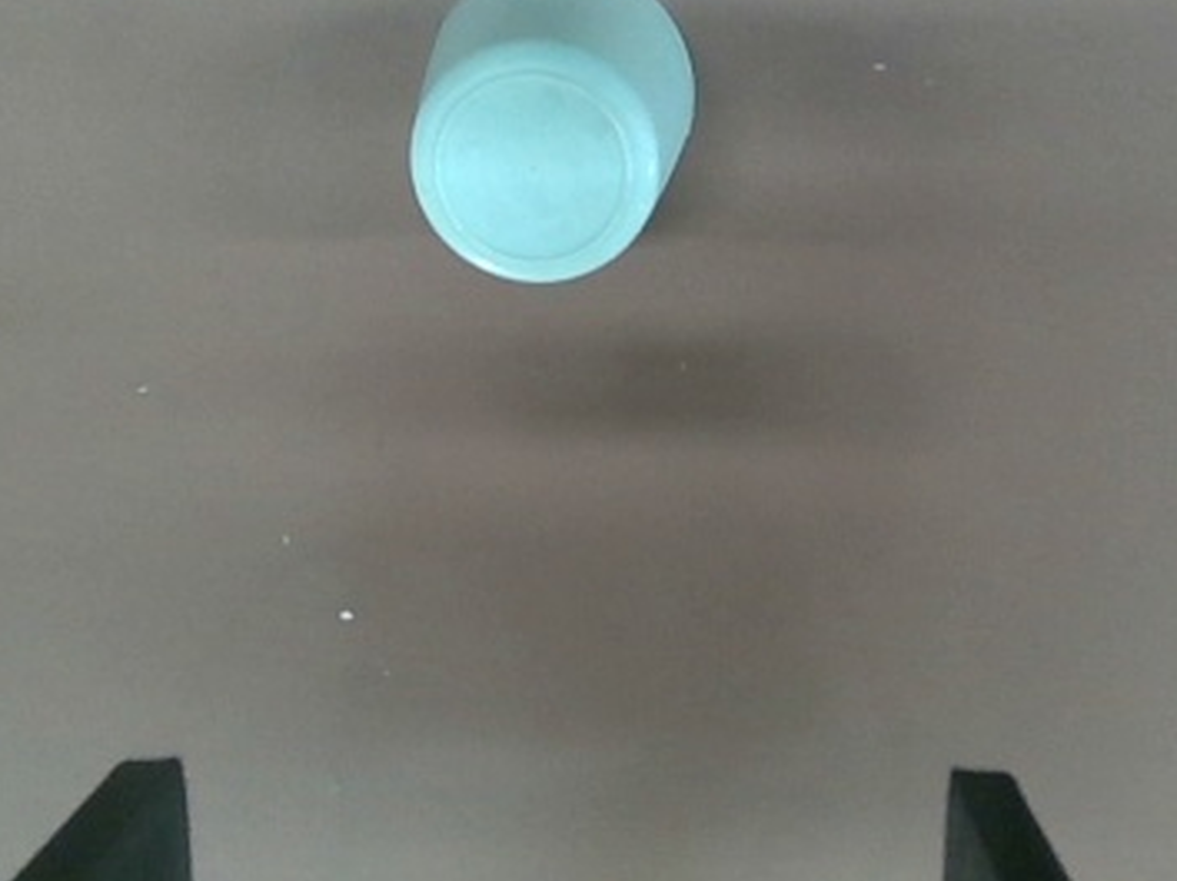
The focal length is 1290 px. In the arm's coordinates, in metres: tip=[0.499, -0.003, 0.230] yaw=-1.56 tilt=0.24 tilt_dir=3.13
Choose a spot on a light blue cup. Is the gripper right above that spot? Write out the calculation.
Light blue cup: at (556, 108)
Where the gripper would land: (621, 259)
Offset right in the image ~ -0.011 m
Offset up in the image ~ 0.061 m
Image right, in the arm's axes = (cos(yaw), sin(yaw)) = (cos(-1.56), sin(-1.56)) = (0.011, -1.000)
Image up, in the arm's axes = (-sin(yaw), cos(yaw)) = (1.000, 0.011)
Move = offset right * image right + offset up * image up = -0.011 * (0.011, -1.000) + 0.061 * (1.000, 0.011) = (0.061, 0.012) m
New position = tip + move = (0.499, -0.003) + (0.061, 0.012) = (0.560, 0.009) m
Distance to move = sqrt(0.061**2 + 0.012**2) = 0.062 m
Lined up (within 0.02 m)? 0.062 >= 0.02, so no
